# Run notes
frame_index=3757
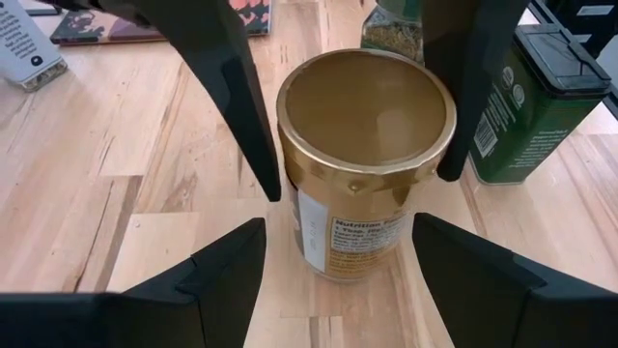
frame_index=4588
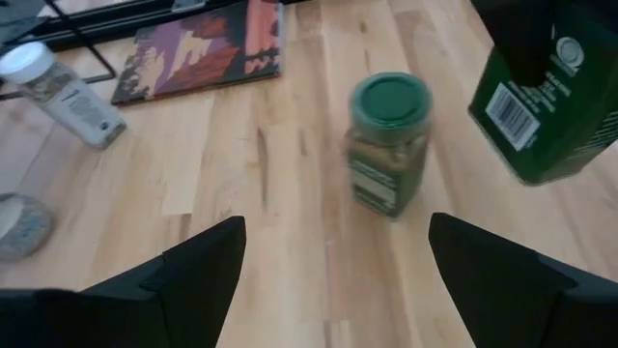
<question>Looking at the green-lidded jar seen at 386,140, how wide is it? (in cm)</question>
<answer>Somewhere near 5.0 centimeters.</answer>
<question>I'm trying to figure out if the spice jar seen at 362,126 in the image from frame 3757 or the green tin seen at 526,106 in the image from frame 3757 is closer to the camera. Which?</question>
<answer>The spice jar is closer to the camera.</answer>
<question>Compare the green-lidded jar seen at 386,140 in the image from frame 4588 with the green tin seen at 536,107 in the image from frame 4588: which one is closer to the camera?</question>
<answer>Should be the green tin.</answer>
